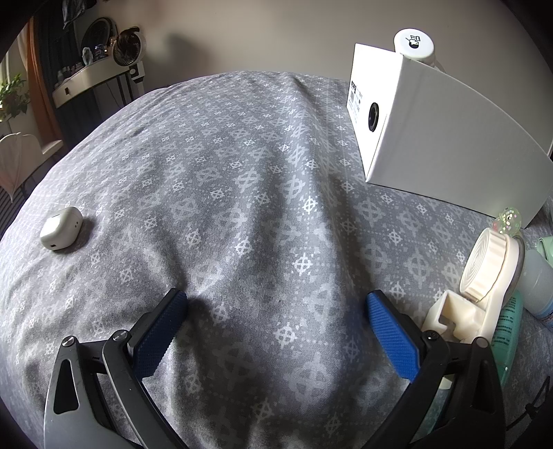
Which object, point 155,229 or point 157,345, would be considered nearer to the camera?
point 157,345

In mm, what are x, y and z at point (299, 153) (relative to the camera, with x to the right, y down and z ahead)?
(23, -65, 174)

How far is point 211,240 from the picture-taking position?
12.7cm

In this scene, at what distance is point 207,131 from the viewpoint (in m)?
0.218

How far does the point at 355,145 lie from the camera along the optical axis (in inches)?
8.07

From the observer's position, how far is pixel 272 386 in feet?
0.253

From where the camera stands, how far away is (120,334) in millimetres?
63

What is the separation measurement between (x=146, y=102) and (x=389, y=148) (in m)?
0.487

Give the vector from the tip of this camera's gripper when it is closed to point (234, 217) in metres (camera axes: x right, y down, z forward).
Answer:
(-0.024, -0.042, 0.007)

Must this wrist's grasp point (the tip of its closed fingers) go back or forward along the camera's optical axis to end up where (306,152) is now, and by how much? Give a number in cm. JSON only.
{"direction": "forward", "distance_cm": 4.1}

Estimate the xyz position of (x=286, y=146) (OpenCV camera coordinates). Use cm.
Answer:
(1.3, -7.8, 19.0)

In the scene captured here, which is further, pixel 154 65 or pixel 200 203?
pixel 154 65

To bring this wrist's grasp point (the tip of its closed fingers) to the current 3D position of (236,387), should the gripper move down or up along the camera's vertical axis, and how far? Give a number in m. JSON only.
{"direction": "down", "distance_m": 0.037}

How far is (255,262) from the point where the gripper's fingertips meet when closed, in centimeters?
2.3

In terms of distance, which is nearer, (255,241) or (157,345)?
(157,345)

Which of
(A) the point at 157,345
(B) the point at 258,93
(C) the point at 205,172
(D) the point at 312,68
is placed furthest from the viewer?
(D) the point at 312,68

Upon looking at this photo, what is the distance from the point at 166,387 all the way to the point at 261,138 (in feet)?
0.710

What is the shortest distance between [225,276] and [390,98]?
0.158m

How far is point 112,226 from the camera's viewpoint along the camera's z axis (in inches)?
5.25

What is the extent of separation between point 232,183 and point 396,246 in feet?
0.417

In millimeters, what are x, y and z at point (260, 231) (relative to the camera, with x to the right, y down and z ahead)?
(-7, 1, 130)

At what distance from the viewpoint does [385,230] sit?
0.133m

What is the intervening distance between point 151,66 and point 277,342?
58.92 inches

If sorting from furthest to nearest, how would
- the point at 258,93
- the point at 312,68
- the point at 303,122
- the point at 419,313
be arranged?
the point at 312,68, the point at 258,93, the point at 303,122, the point at 419,313

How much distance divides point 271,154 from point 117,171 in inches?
6.57

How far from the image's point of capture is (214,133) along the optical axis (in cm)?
21.4

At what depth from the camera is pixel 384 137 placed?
0.130m
